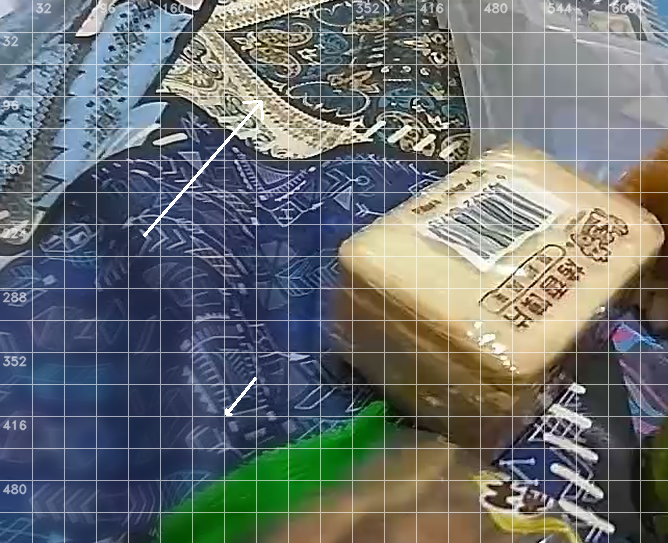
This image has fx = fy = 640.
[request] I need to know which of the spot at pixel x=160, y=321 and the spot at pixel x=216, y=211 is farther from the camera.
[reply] the spot at pixel x=216, y=211
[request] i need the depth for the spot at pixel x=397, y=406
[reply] 149 millimeters
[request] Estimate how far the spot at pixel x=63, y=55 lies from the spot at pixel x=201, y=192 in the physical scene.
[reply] 172 millimeters
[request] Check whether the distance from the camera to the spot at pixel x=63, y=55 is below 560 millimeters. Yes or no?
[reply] yes
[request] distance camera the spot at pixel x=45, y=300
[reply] 178 millimeters
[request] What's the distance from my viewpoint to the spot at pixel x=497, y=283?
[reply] 135 millimeters
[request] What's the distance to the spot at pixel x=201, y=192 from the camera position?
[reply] 195 millimeters
